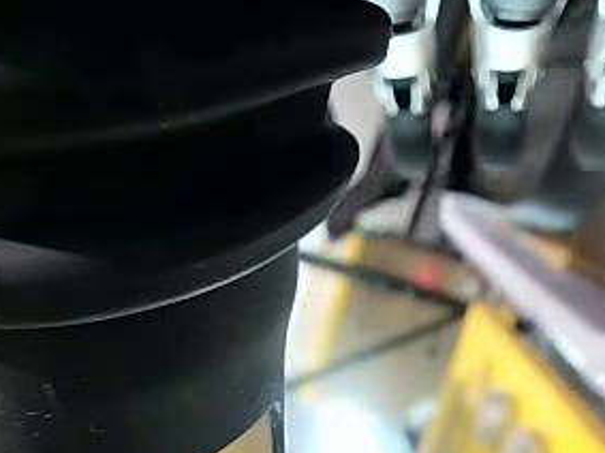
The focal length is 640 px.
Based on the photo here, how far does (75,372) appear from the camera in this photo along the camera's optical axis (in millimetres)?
66

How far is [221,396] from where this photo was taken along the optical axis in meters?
0.073

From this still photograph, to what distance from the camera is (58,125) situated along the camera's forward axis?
0.173 ft

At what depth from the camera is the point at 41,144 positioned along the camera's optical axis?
0.179ft

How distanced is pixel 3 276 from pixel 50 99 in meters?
0.016

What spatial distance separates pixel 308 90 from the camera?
6.9 centimetres

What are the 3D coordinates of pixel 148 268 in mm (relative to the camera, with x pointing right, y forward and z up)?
(-13, 59, -4)

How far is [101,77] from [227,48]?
0.034ft

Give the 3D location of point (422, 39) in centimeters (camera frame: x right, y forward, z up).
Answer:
(2.7, 14.4, 4.3)

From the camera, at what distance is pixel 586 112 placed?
0.502 ft

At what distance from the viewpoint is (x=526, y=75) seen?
0.494ft

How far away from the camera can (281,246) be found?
66mm

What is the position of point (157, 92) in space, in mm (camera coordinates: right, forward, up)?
(-11, 53, 10)

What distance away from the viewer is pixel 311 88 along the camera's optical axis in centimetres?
6.9

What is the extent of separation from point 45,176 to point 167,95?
0.043ft
